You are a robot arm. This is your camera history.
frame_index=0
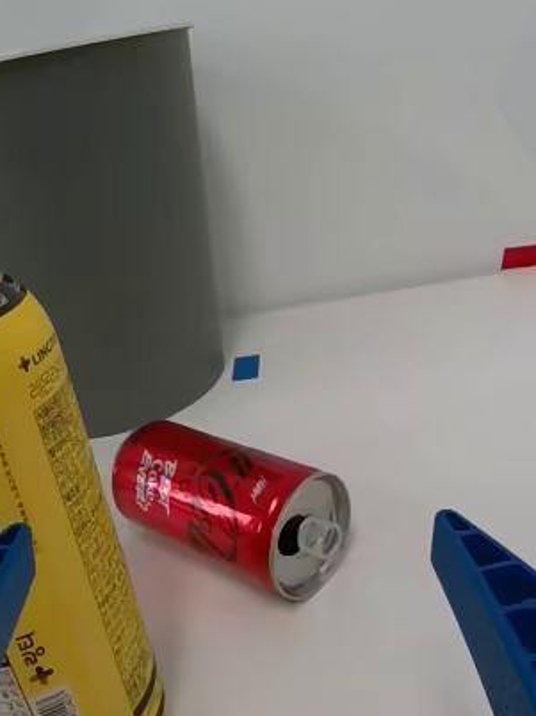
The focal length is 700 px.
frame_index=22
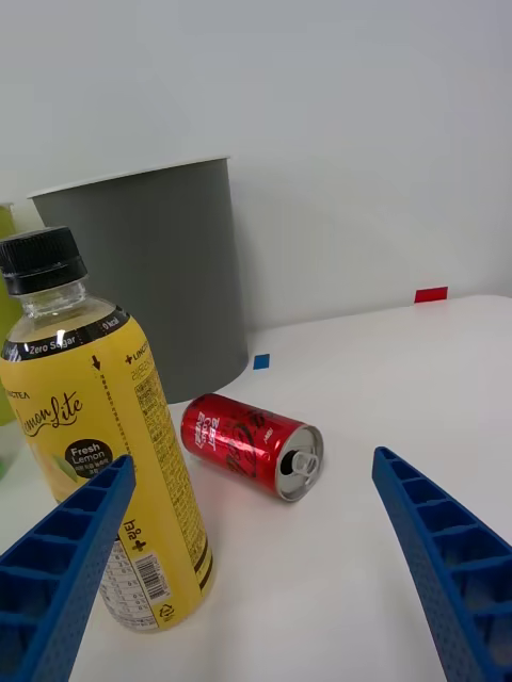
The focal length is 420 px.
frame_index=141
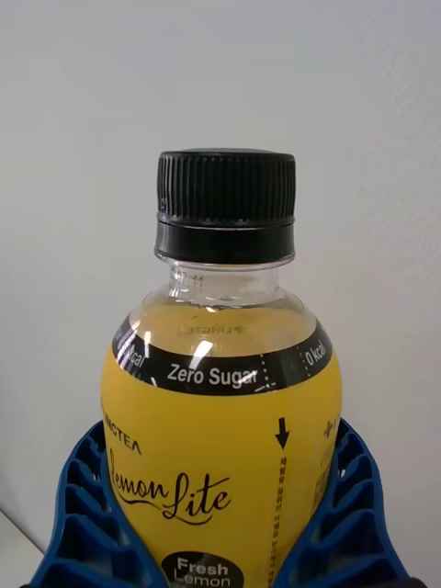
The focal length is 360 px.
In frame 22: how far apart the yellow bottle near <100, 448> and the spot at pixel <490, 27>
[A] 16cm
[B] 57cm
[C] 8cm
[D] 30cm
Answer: [B]
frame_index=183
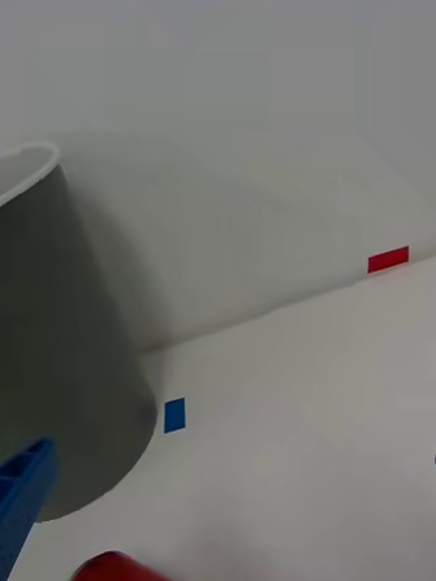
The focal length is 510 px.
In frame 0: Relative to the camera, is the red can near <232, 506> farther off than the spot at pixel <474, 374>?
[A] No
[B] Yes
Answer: [A]
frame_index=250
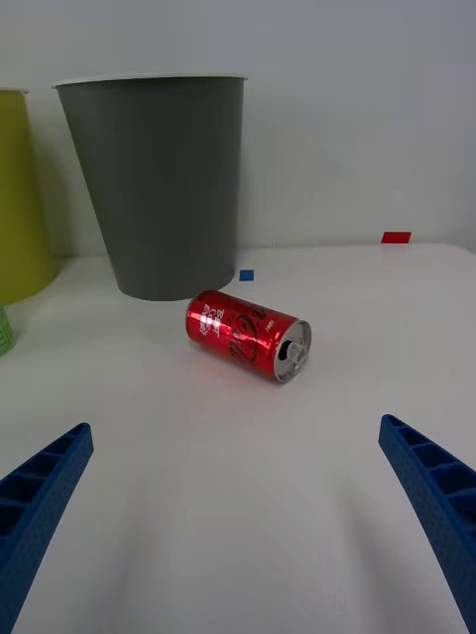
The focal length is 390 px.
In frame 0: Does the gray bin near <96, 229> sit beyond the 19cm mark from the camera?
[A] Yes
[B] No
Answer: [A]
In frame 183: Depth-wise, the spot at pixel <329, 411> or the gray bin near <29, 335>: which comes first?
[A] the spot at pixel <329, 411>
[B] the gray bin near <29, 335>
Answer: [B]
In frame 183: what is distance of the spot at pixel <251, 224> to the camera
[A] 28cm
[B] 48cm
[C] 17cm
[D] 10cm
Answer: [B]
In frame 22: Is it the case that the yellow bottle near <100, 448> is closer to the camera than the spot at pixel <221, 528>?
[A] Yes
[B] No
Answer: [A]
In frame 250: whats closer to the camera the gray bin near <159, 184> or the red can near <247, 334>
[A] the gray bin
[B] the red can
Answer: [B]
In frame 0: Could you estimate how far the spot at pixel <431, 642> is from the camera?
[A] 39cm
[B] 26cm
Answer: [B]
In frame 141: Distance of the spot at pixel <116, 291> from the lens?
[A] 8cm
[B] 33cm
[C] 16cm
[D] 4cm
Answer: [B]
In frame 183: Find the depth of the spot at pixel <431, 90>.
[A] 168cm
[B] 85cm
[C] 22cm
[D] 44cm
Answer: [D]
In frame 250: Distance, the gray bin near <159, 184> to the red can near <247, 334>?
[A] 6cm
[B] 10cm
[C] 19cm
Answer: [C]
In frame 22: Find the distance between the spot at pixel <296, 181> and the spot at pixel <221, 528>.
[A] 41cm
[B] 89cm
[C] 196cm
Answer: [A]
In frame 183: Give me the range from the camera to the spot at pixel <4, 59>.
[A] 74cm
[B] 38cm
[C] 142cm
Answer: [B]
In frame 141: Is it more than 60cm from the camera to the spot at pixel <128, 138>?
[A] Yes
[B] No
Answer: [B]
